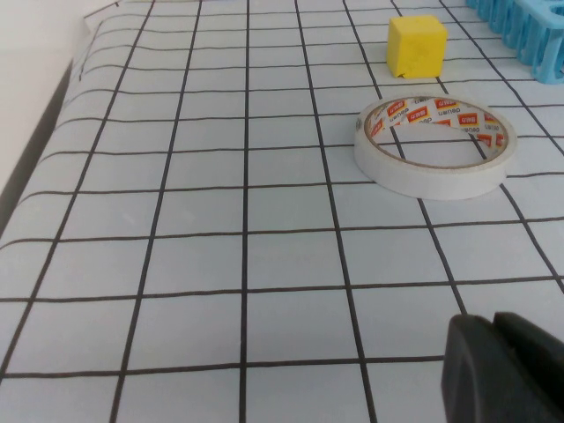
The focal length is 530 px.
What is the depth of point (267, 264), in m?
0.27
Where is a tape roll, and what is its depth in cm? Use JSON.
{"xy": [404, 176], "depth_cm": 30.9}
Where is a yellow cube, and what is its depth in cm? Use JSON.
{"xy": [416, 37], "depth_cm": 41.2}
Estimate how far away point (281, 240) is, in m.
0.29
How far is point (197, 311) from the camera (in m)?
0.25
